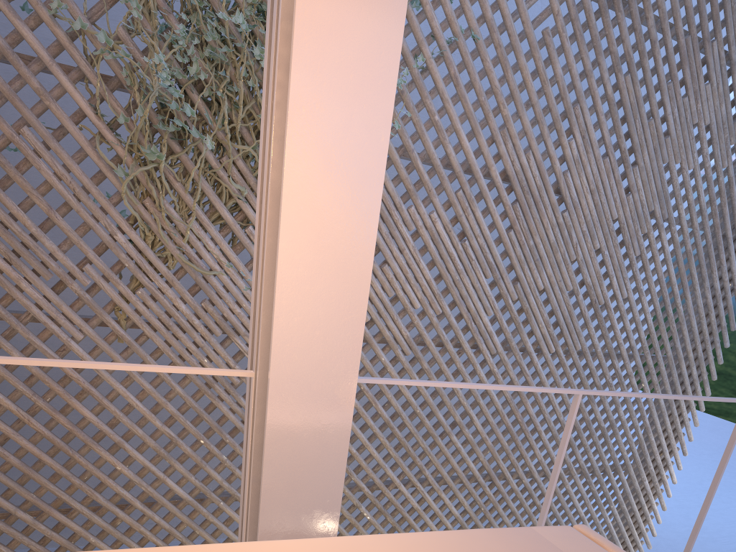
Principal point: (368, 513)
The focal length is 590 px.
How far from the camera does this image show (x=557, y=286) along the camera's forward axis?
3109 mm

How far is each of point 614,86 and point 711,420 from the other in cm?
982

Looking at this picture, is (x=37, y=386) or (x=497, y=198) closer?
(x=497, y=198)

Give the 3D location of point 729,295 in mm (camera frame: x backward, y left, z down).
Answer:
(-3802, -2326, -1402)

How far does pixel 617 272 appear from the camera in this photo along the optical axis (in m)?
3.27

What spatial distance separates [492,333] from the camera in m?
3.04

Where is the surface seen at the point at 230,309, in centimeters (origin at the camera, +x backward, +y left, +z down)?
(-244, 57, -84)

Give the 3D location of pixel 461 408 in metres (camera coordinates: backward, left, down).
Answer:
(-4.65, -0.73, -0.83)

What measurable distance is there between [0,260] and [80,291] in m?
0.25

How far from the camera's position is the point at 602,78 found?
273cm

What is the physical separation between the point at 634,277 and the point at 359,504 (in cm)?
205

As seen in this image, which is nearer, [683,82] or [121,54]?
[121,54]

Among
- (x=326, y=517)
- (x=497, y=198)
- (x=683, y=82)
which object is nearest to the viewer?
(x=326, y=517)

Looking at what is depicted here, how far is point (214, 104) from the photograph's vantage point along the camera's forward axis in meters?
2.03

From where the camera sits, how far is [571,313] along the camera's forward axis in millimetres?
3240

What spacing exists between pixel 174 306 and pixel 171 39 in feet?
2.75

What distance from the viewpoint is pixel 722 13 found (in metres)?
4.04

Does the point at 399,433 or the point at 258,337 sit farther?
the point at 399,433

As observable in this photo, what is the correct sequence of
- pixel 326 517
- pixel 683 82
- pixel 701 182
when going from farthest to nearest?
pixel 701 182
pixel 683 82
pixel 326 517

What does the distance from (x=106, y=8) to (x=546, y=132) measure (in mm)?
1844

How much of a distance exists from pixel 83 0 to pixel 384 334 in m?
2.18

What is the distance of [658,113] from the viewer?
9.64ft

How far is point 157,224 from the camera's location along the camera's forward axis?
2.13 metres
